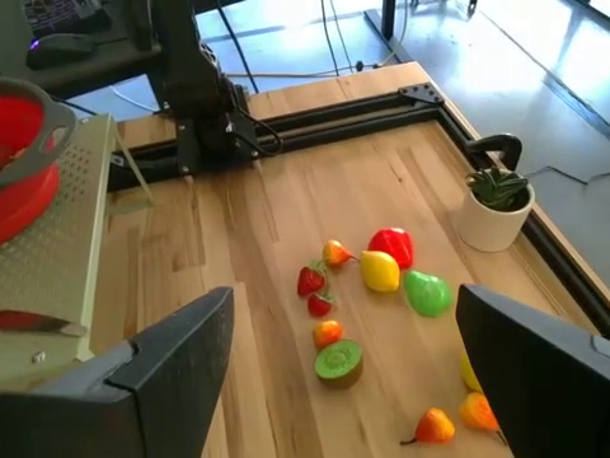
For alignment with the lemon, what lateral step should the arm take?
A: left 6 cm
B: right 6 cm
B
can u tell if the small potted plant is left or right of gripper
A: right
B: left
A
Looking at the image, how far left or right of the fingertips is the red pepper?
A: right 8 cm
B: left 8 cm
A
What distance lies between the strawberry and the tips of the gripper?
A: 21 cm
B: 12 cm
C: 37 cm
C
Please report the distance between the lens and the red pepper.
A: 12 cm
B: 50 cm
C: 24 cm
B
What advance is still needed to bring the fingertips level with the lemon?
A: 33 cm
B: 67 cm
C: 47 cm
A
